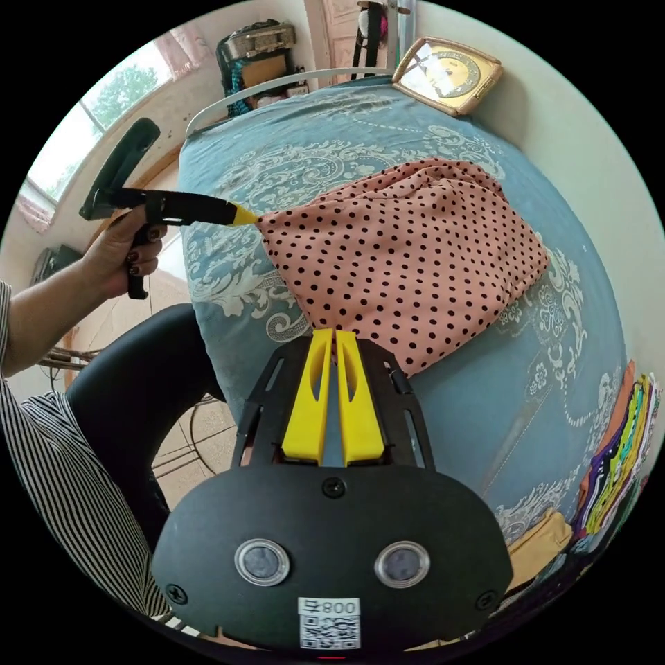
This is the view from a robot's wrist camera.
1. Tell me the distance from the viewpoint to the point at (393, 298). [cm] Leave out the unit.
22.4
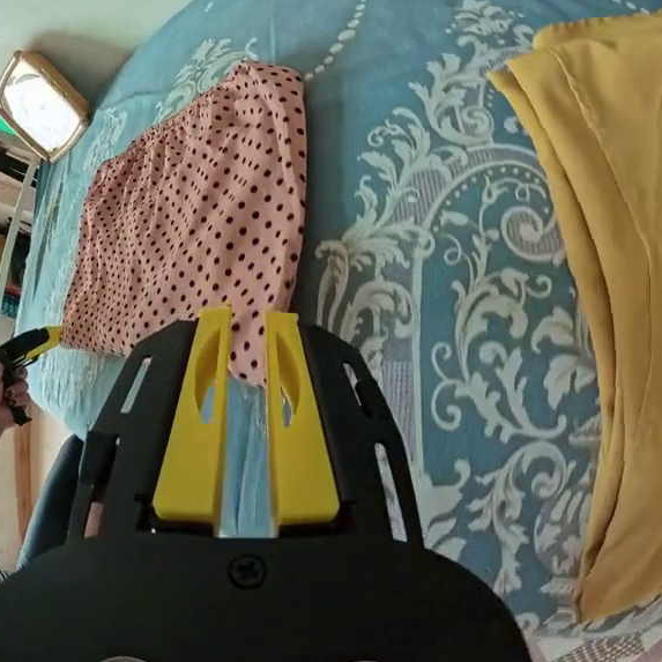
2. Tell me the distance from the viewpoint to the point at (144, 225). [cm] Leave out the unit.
39.9
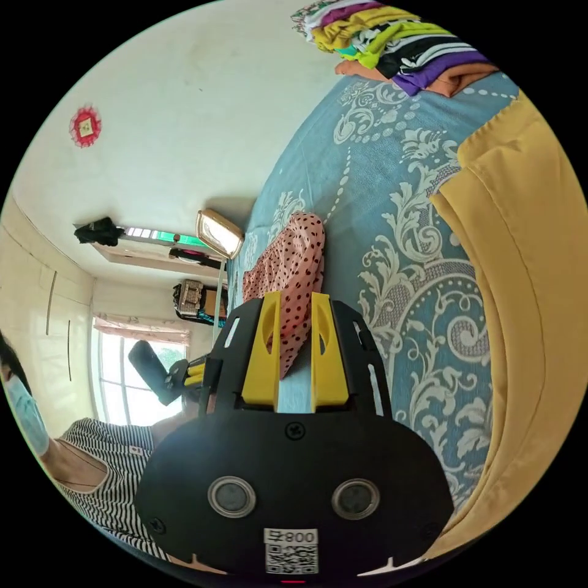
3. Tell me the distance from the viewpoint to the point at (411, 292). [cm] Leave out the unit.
15.8
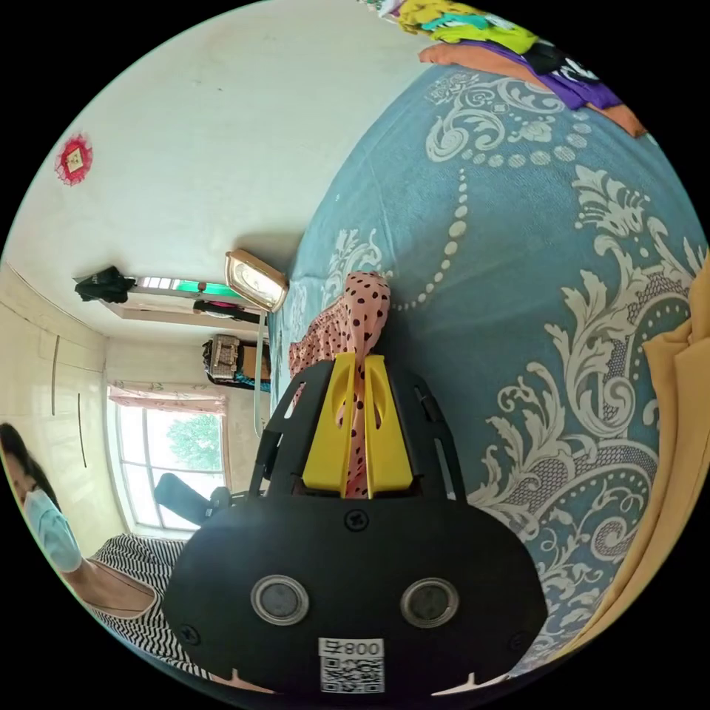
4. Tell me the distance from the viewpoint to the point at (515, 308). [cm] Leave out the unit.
13.7
